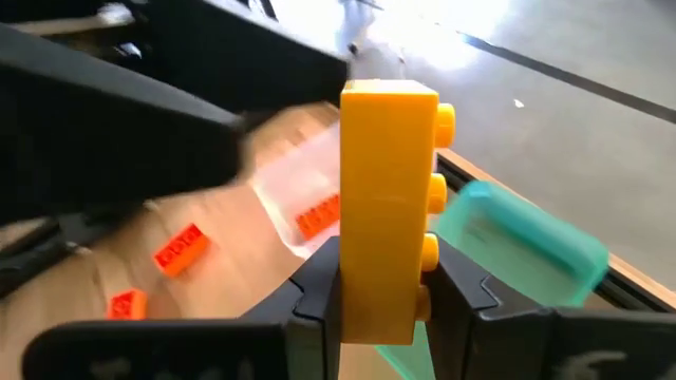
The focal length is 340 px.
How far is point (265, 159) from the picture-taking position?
519 millimetres

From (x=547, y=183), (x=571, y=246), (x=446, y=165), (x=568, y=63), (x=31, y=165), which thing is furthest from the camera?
(x=568, y=63)

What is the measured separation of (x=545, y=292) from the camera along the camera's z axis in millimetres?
322

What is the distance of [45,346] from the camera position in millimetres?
36

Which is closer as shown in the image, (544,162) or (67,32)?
(67,32)

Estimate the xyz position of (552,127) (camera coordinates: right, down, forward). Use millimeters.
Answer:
(909, -281, 1488)

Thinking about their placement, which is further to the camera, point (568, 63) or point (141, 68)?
point (568, 63)

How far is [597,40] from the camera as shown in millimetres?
1756

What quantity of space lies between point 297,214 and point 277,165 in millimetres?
70

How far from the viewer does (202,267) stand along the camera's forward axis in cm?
42.6

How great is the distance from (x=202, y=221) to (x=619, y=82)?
1892 mm

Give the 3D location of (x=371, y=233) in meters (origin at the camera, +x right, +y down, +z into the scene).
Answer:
(0.006, 0.010, 0.081)

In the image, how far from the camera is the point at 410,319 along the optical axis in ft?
0.285

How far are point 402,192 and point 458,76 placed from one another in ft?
6.376

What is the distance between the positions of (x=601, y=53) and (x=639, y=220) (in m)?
0.980

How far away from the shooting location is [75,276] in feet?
1.513

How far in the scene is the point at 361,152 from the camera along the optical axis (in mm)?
75

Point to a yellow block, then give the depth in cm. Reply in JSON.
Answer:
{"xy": [388, 206], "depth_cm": 7.9}
